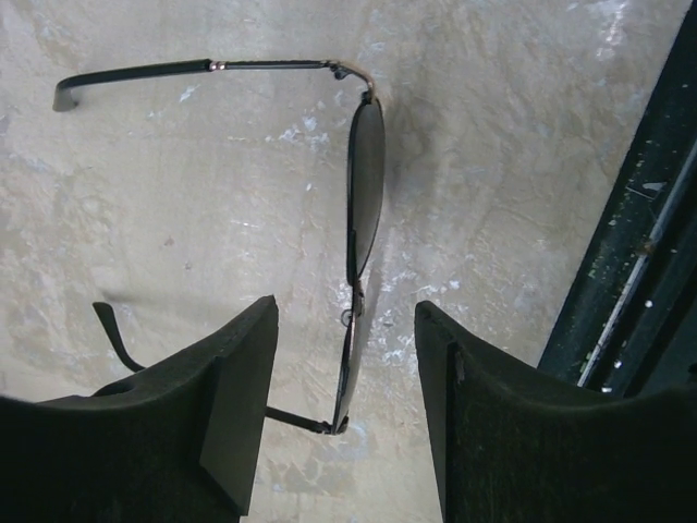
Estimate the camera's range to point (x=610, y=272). Around 19.4 centimetres.
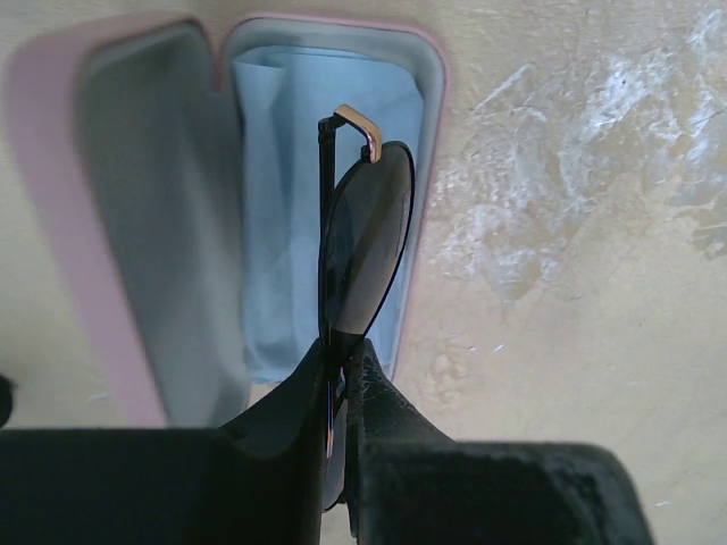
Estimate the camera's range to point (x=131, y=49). Around 8.9 centimetres.
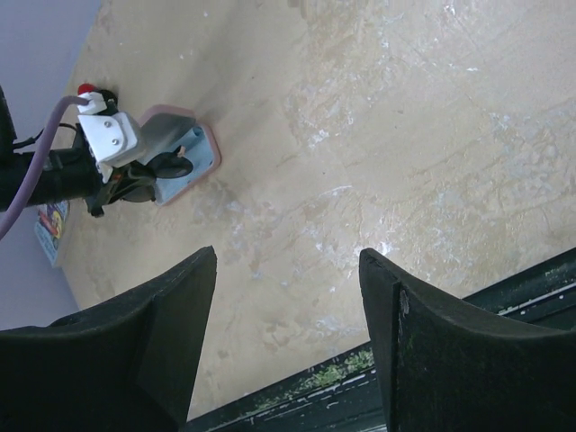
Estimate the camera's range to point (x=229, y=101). Around 47.6 centimetres.
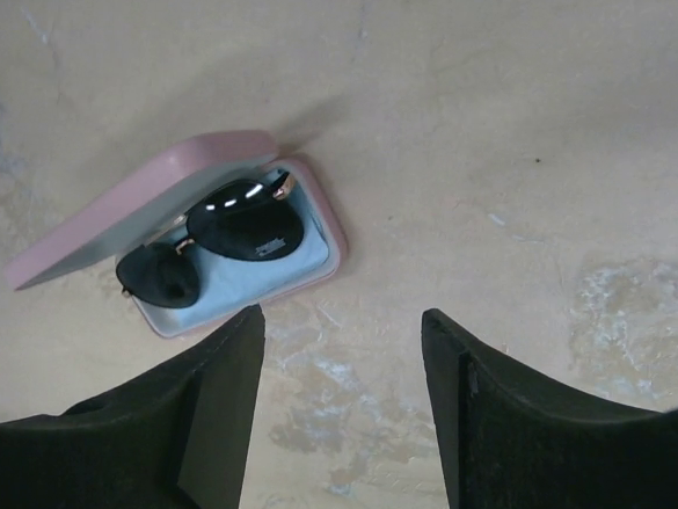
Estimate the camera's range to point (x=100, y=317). Around 35.8 centimetres.
